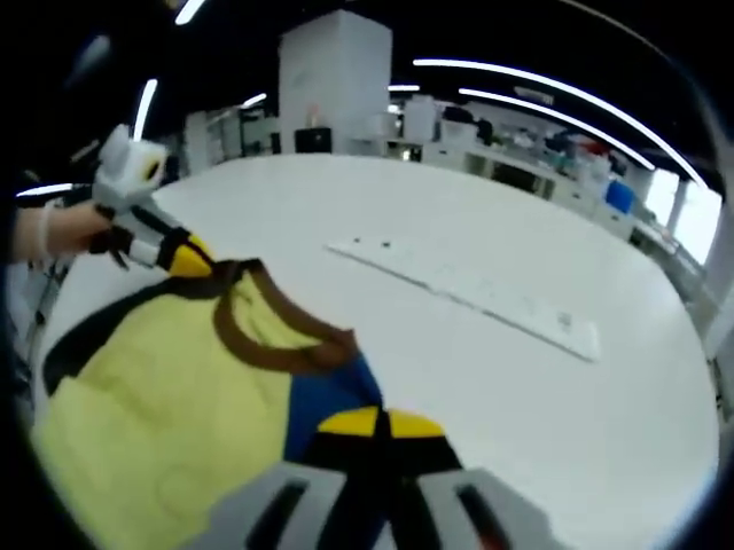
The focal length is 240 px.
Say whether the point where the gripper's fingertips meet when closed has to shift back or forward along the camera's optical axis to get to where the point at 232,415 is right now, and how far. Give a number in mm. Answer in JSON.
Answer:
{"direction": "back", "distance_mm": 20}

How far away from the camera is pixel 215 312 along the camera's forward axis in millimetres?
171

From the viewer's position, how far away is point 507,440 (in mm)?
107

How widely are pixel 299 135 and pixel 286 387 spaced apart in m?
2.702

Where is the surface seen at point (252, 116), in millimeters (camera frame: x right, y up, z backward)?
(-2741, 3970, -3656)

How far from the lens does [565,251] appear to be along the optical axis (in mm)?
299

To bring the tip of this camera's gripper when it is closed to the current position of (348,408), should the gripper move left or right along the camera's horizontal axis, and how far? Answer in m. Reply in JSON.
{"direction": "left", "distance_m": 0.027}

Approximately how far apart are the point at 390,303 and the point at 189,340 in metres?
0.169

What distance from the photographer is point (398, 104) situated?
3.946 meters

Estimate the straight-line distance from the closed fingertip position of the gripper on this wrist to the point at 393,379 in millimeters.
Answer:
15

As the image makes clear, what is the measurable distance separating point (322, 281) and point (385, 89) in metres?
3.353

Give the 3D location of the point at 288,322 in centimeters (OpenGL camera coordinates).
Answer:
(-6.6, -2.0, -16.9)

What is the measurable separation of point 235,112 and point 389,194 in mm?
6023

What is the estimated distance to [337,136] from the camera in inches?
83.63

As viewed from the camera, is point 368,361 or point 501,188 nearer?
point 368,361

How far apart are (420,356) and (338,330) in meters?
0.058

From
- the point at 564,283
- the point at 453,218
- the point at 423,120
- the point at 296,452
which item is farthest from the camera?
the point at 423,120

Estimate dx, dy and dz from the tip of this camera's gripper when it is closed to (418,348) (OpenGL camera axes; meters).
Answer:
(0.017, 0.019, -0.033)

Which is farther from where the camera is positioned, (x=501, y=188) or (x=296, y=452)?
(x=501, y=188)

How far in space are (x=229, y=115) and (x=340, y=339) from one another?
623.9 cm

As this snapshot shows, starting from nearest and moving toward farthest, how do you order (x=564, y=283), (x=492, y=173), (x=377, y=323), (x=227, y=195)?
(x=377, y=323) < (x=564, y=283) < (x=227, y=195) < (x=492, y=173)

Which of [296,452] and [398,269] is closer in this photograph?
[296,452]

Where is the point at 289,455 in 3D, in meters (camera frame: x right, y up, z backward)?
(-0.044, -0.080, -0.095)

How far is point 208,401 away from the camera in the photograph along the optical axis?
0.364 ft

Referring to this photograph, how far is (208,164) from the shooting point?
3.737 metres

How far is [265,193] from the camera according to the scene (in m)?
0.461

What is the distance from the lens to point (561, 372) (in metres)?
0.139
